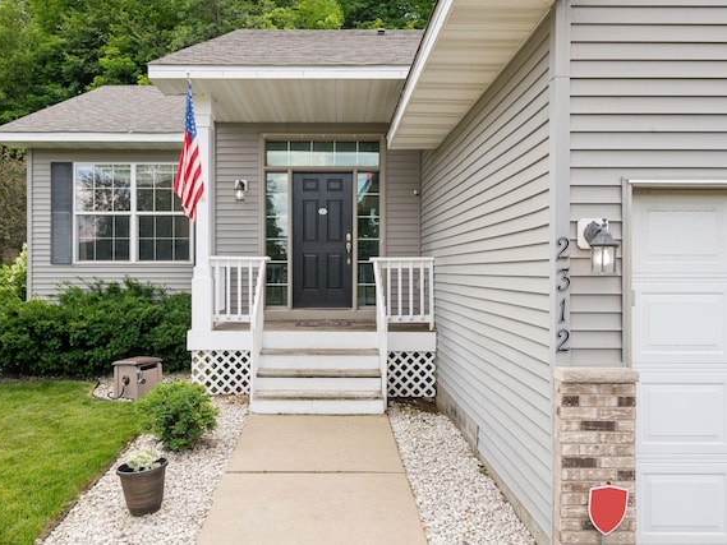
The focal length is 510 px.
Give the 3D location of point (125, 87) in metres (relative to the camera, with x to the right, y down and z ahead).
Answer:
(-4.37, -3.41, 9.32)

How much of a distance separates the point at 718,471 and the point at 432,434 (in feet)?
7.44

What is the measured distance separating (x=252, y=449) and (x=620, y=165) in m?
3.25

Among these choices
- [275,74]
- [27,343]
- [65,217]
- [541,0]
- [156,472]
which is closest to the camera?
[541,0]

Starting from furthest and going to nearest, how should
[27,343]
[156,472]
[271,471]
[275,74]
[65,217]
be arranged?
[65,217]
[27,343]
[275,74]
[271,471]
[156,472]

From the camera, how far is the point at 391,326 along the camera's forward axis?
239 inches

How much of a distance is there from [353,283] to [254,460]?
3.21 m

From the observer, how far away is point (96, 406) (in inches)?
203

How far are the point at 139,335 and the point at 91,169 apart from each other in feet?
9.31

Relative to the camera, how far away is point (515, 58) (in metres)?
3.12

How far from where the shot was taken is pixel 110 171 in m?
7.38

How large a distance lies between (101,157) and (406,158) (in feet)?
14.5

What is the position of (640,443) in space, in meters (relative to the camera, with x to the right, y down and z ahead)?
(1.42, 0.88, 2.65)

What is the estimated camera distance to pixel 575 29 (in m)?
2.54

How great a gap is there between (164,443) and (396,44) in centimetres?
527

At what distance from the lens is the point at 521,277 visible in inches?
120

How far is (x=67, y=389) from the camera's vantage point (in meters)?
5.84

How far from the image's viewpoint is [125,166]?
24.2 feet

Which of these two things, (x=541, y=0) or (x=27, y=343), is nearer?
(x=541, y=0)

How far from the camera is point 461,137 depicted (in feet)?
14.7

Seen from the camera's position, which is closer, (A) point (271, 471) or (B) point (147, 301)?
(A) point (271, 471)

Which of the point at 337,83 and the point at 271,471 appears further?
the point at 337,83

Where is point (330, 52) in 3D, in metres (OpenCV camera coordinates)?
(-0.36, -2.39, 5.56)
